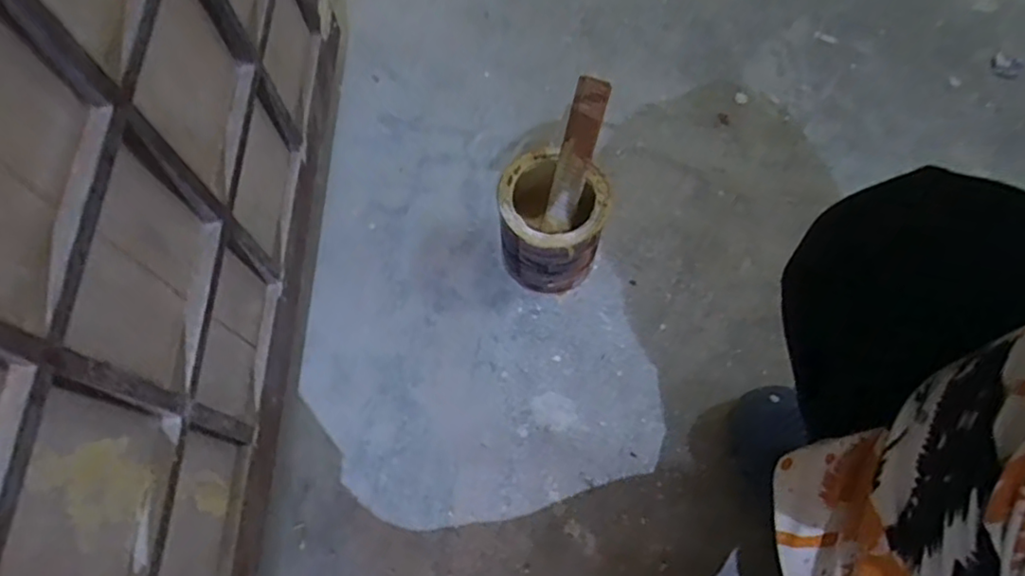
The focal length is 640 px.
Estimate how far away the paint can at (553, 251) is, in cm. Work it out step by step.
Opposite edges: (551, 149), (551, 294)
Physical size ≈ 15.0 cm
Apparent size = 294 - 149 = 145 px
Distance from the camera = focal length · physical size / apparent size = 640 · 15.0 / 145 = 66.2 cm
